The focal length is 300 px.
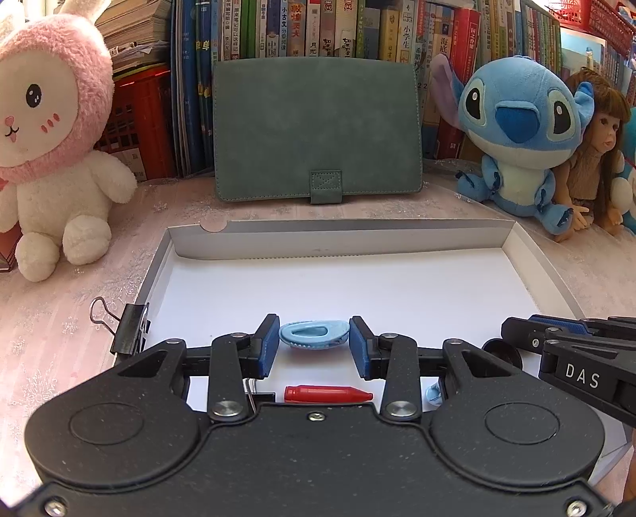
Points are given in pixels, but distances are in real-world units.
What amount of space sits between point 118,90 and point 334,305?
29.8 centimetres

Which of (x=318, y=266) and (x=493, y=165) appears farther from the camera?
(x=493, y=165)

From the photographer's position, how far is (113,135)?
0.867 ft

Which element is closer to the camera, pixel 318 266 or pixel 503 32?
pixel 318 266

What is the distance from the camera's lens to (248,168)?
27.0 cm

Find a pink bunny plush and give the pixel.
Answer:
(52, 151)

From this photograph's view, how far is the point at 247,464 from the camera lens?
4.3cm

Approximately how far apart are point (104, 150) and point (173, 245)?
19.4cm

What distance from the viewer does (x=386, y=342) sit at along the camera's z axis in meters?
0.10

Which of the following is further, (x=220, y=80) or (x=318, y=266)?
(x=220, y=80)

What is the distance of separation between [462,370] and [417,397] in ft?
0.07

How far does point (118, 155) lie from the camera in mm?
280

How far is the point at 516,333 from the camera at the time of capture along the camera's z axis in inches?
5.70

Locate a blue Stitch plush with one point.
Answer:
(521, 135)

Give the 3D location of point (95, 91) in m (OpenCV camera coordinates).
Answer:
(-0.173, -0.125, 0.158)

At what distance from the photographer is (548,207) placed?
261 millimetres

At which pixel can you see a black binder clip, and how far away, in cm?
(129,332), 13.1 cm

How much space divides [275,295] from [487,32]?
1.485 feet

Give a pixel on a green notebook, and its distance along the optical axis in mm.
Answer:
(316, 127), 270 mm

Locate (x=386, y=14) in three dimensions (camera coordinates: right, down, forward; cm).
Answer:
(8.5, -28.6, 26.7)

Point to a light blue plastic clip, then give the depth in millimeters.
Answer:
(314, 335), 162 millimeters

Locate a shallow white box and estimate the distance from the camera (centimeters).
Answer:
(358, 239), 22.2 centimeters

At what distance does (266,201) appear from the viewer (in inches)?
11.28
